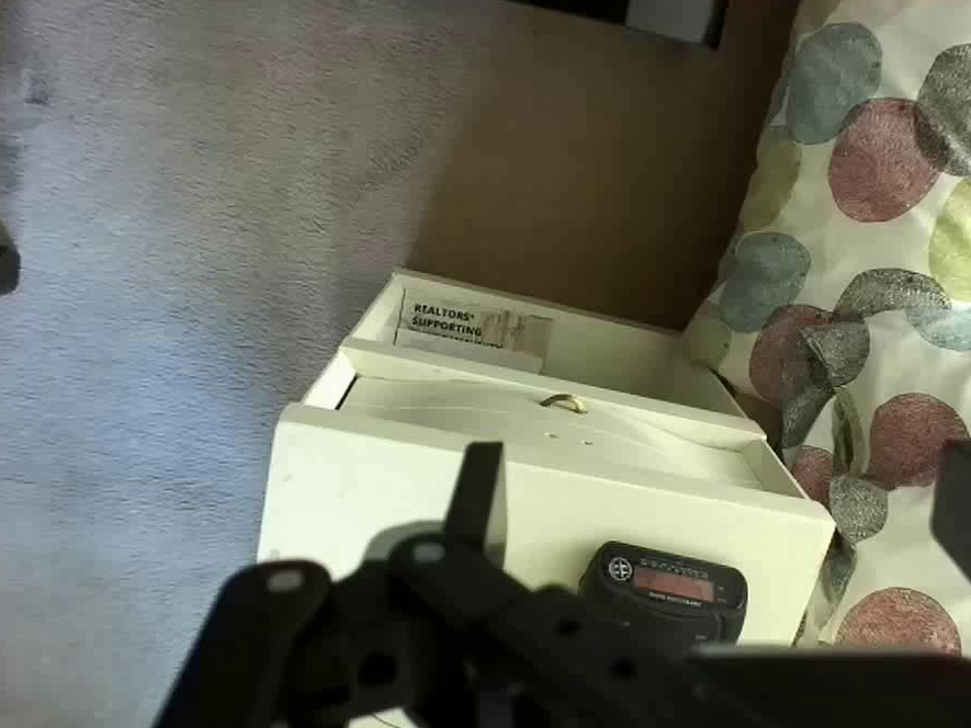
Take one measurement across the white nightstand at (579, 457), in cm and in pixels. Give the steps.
True span ≈ 44.9 cm
Edges: (285, 411), (803, 493)
Span in pixels = √((803 − 285)² + (493 − 411)²) = 524 px
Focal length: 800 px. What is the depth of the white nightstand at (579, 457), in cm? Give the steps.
Depth = focal length × true span / span in pixels = 800 × 44.9 / 524 = 68.5 cm
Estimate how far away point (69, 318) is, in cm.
124.7
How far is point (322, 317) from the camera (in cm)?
127.2
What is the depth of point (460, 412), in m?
0.731
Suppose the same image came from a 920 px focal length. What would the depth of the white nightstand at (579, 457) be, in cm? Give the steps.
Depth = focal length × true span / span in pixels = 920 × 44.9 / 524 = 78.8 cm
